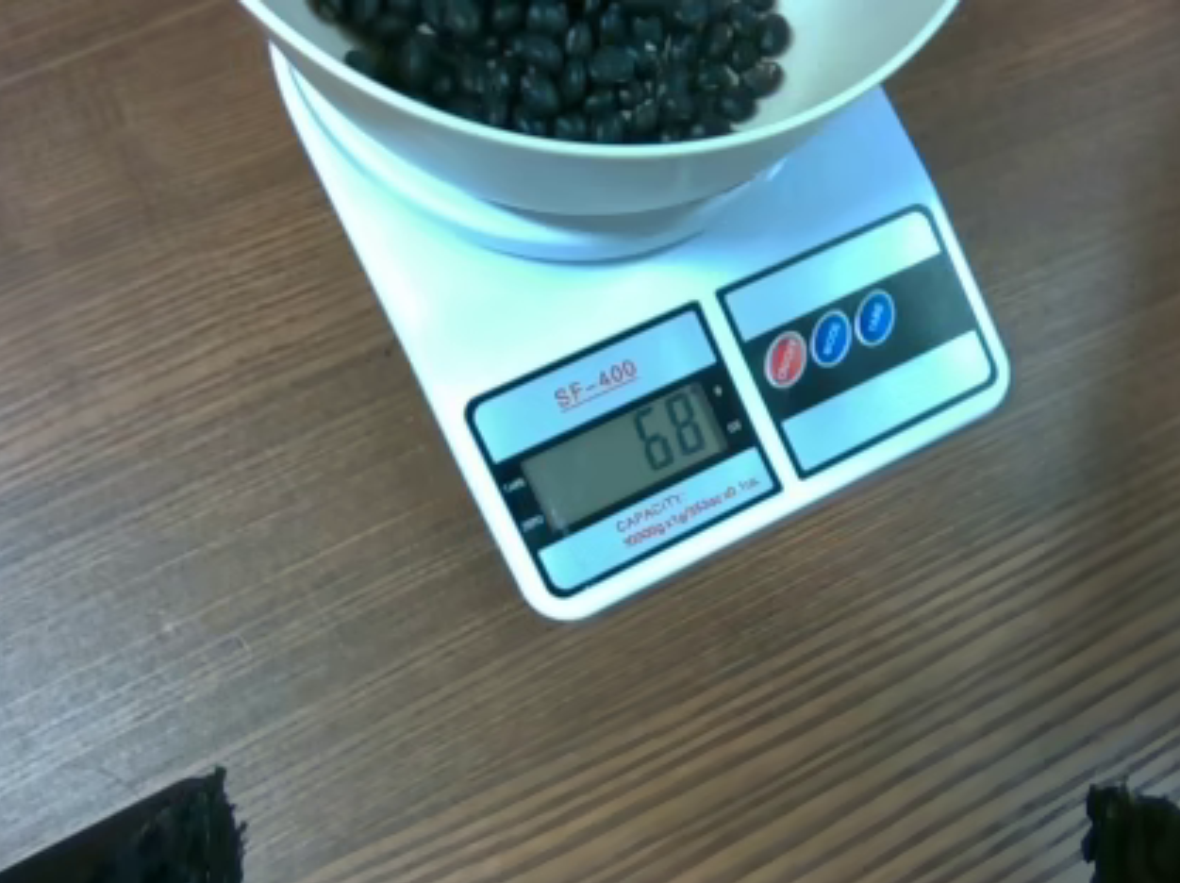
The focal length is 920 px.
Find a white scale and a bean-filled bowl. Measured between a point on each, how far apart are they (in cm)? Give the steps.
White scale: at (672, 386), depth ≈ 24.2 cm
Bean-filled bowl: at (722, 74), depth ≈ 22.7 cm
Difference in the image plane ≈ 7.6 cm
Depth difference = 24.2 − 22.7 = 1.5 cm
Distance = √(difference in the image plane² + depth difference²) = √(7.6² + 1.5²) = 7.7 cm
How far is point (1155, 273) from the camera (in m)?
0.30
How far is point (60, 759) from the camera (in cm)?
22.5
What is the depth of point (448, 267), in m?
0.23
